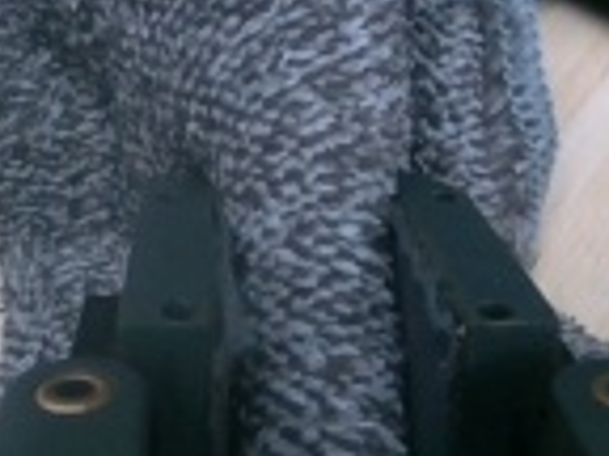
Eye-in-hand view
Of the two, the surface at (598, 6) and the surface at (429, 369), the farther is the surface at (598, 6).
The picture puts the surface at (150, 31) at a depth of 93 mm.
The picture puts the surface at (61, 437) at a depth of 63 mm.
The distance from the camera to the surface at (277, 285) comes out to 87 mm.
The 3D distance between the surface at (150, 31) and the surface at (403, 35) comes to 26 mm.
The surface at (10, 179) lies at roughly 102 mm from the camera.
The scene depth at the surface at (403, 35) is 95 mm.
